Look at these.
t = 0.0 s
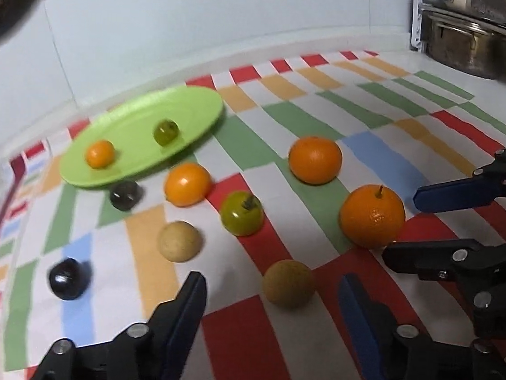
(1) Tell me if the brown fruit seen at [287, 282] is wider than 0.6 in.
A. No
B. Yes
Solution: B
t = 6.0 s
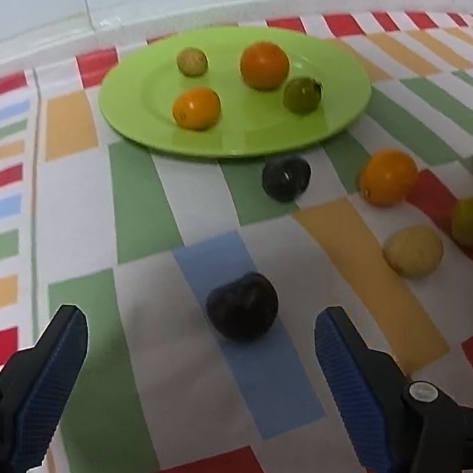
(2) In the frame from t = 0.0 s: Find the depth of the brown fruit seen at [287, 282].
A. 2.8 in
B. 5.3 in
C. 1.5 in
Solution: B
